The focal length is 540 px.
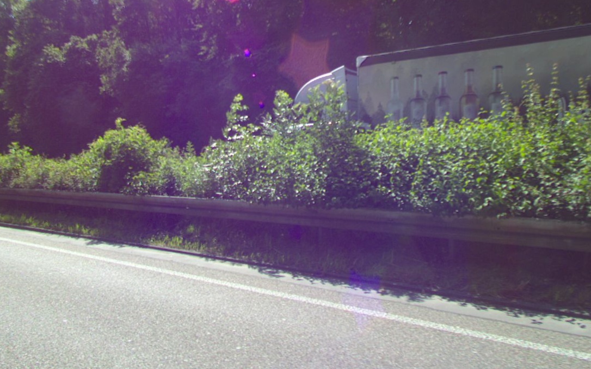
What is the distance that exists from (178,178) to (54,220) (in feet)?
12.0

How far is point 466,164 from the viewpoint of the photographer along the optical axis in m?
6.62

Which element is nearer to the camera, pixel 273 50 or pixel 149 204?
pixel 149 204

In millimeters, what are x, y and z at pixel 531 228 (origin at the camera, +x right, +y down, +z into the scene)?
(2531, 455, 5996)

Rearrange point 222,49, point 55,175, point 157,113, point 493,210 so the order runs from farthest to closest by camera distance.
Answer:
point 157,113, point 222,49, point 55,175, point 493,210

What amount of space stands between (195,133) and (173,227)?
25.0 metres

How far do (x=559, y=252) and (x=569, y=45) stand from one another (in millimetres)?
7452

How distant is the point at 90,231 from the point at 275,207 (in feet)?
15.2

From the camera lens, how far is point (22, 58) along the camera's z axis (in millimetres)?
44848

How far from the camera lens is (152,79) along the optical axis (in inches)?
1349

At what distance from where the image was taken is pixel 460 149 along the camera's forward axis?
741 centimetres

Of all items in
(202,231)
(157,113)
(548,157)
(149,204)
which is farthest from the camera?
(157,113)

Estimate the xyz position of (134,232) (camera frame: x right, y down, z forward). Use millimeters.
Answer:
(-2995, 866, 9978)

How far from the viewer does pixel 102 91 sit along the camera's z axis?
1536 inches

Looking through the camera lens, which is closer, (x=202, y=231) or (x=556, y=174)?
(x=556, y=174)

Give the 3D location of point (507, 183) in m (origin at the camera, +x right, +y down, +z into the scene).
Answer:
(2.38, -0.02, 6.25)

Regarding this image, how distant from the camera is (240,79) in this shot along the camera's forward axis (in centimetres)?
2731

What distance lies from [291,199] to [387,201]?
61.1 inches

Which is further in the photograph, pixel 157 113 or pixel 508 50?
pixel 157 113

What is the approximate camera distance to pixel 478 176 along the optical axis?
6.46 meters

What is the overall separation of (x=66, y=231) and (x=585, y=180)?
30.8ft

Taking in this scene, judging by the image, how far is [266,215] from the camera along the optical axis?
826 cm

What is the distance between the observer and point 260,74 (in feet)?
99.1
